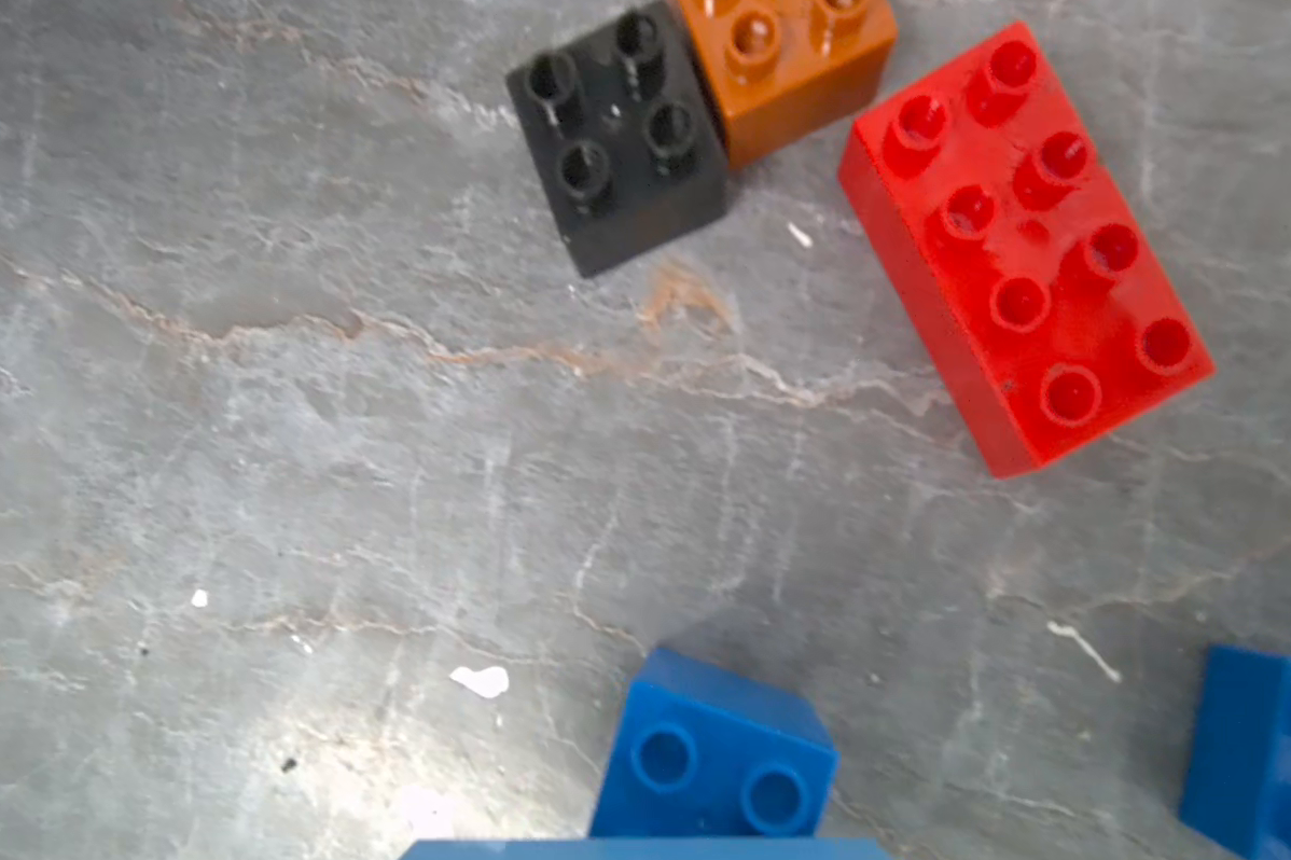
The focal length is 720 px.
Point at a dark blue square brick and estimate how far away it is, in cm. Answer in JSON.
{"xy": [717, 759], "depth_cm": 10.5}
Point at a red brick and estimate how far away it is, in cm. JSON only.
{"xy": [1024, 247], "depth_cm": 12.0}
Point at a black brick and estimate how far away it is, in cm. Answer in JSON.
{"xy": [620, 134], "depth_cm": 12.8}
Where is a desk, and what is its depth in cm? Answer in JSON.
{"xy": [129, 392], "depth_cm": 15.9}
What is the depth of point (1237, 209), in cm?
13.4
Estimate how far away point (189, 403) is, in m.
0.157
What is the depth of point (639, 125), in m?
0.127
